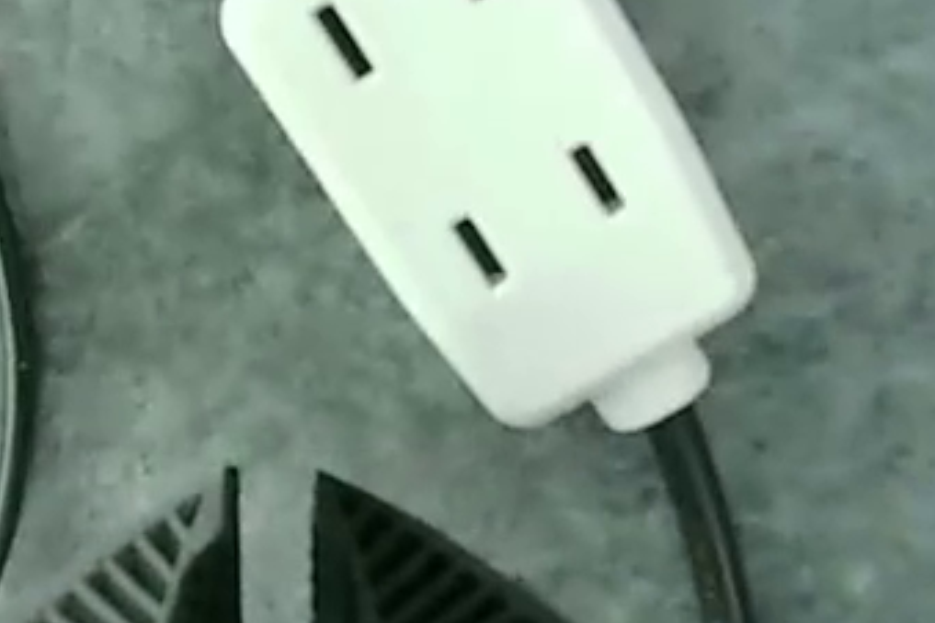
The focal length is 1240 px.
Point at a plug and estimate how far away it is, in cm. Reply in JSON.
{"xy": [434, 42], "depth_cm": 10.4}
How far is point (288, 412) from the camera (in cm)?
13.5
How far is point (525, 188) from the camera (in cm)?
10.7
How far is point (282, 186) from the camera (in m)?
0.131
